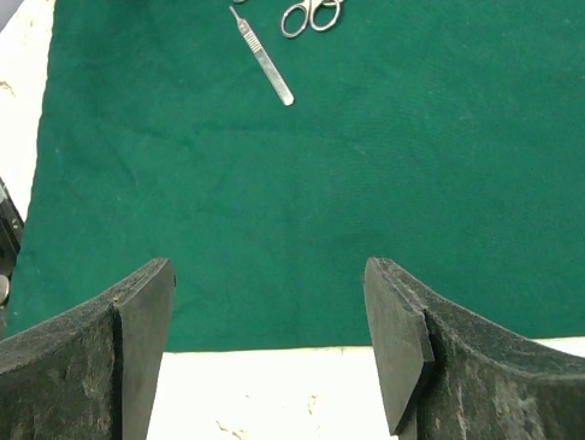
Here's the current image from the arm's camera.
| the spot at pixel x=542, y=210 vs the spot at pixel x=532, y=369 nearer | spot at pixel x=532, y=369 |
| camera range gap the spot at pixel x=191, y=438 over the spot at pixel x=465, y=217 (centimetres) | 5.0 |
| closer one (the table at pixel x=300, y=423, the spot at pixel x=408, y=346) | spot at pixel x=408, y=346 |
| depth at the spot at pixel x=246, y=162 (centimetres) | 35.5 |
| estimated 3D distance, the table at pixel x=300, y=423 to the spot at pixel x=191, y=438 (centimetres) | 8.3 |
| range to the spot at pixel x=244, y=364 (centimetres) | 31.8 |
| line length the spot at pixel x=408, y=346 to the spot at pixel x=542, y=210 (centimetres) | 19.4 |
| est. distance the spot at pixel x=246, y=162 to the spot at pixel x=465, y=217 (centimetres) | 16.3 |
